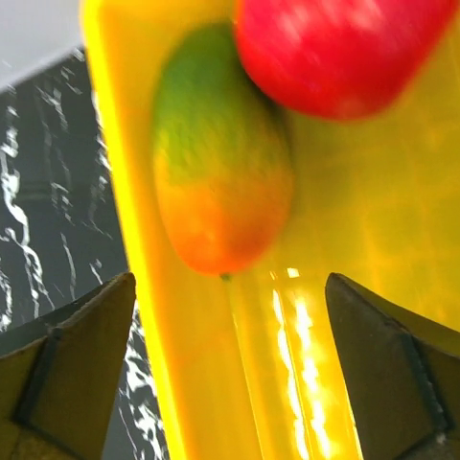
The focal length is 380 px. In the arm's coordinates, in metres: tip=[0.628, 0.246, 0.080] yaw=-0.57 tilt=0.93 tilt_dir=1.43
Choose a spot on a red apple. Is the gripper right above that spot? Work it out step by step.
Red apple: at (335, 59)
Spot straight below the gripper: (286, 264)
Offset right in the image ≈ 0.043 m
Offset up in the image ≈ 0.077 m
Image right, in the arm's axes = (cos(yaw), sin(yaw)) = (cos(-0.57), sin(-0.57)) = (0.842, -0.540)
Image up, in the arm's axes = (-sin(yaw), cos(yaw)) = (0.540, 0.842)
Move = offset right * image right + offset up * image up = 0.043 * (0.842, -0.540) + 0.077 * (0.540, 0.842) = (0.078, 0.042) m
Goal = tip + move = (0.628, 0.246) + (0.078, 0.042) = (0.706, 0.288) m
Length of the move = sqrt(0.078^2 + 0.042^2) = 0.089 m
Lined up (within 0.02 m)? 0.089 >= 0.02, so no
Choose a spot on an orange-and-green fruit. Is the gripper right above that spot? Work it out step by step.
Orange-and-green fruit: at (222, 167)
Spot straight below the gripper: (286, 264)
Offset right in the image ≈ -0.004 m
Offset up in the image ≈ 0.046 m
Image right, in the arm's axes = (cos(yaw), sin(yaw)) = (cos(-0.57), sin(-0.57)) = (0.842, -0.540)
Image up, in the arm's axes = (-sin(yaw), cos(yaw)) = (0.540, 0.842)
Move = offset right * image right + offset up * image up = -0.004 * (0.842, -0.540) + 0.046 * (0.540, 0.842) = (0.021, 0.041) m
Goal = tip + move = (0.628, 0.246) + (0.021, 0.041) = (0.649, 0.287) m
Length of the move = sqrt(0.021^2 + 0.041^2) = 0.046 m
Lined up (within 0.02 m)? 0.046 >= 0.02, so no
